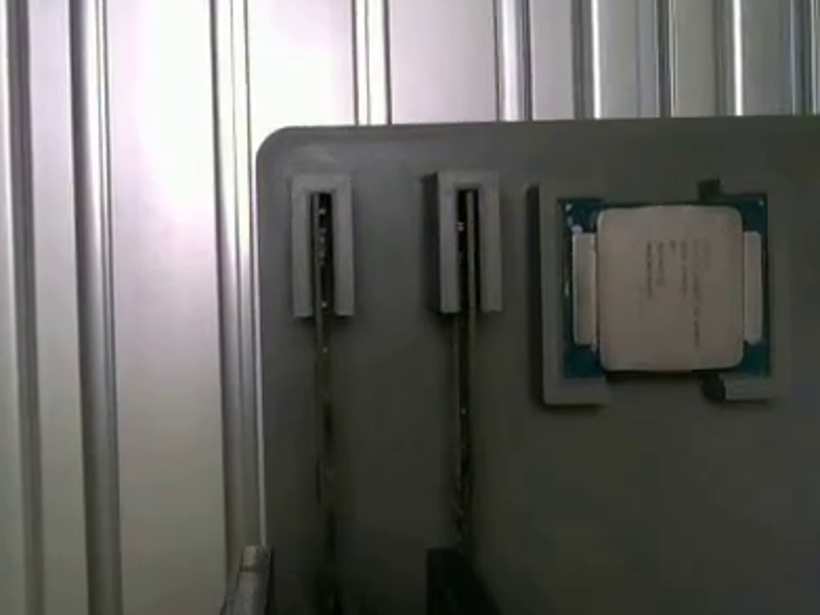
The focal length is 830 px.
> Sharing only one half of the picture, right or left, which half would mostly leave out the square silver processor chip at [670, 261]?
left
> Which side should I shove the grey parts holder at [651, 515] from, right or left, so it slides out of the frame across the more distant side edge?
right
